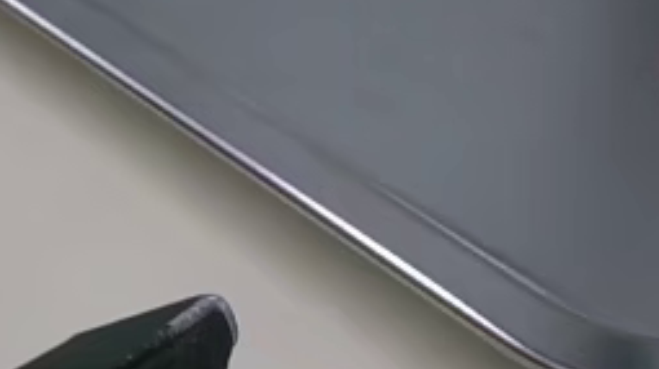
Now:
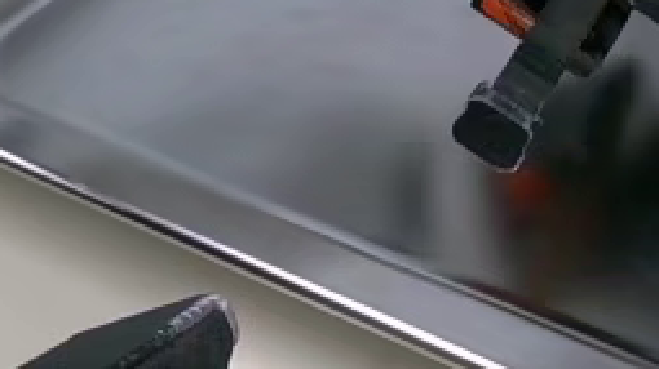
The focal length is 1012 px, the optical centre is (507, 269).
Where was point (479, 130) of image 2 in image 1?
moved
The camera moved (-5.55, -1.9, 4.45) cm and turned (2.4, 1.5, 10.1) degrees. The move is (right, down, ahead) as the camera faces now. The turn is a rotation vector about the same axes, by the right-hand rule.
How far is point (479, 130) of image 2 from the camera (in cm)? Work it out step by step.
In image 1: it moved, so can't triangulate
Depth by eye ≈ 17.0 cm
